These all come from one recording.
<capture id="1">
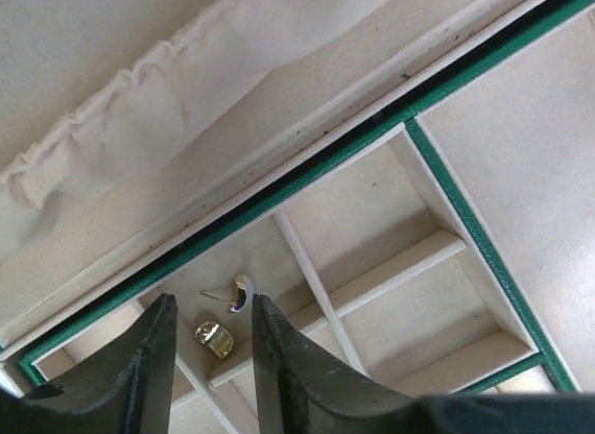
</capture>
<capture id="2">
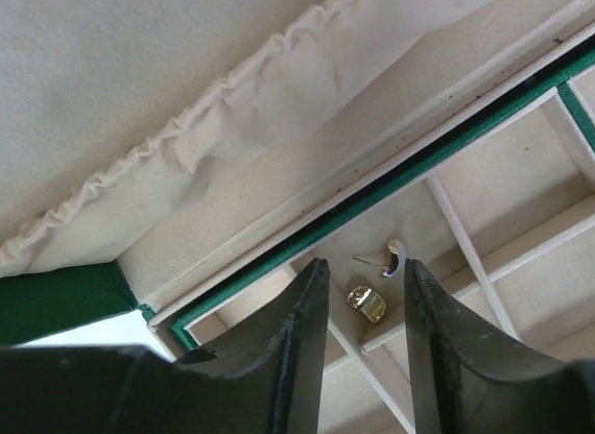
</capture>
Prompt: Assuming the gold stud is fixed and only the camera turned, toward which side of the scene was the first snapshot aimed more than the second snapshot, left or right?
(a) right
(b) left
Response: (a)

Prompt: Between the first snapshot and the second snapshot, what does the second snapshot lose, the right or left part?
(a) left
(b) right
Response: (b)

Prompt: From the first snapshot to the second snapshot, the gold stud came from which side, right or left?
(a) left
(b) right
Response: (a)

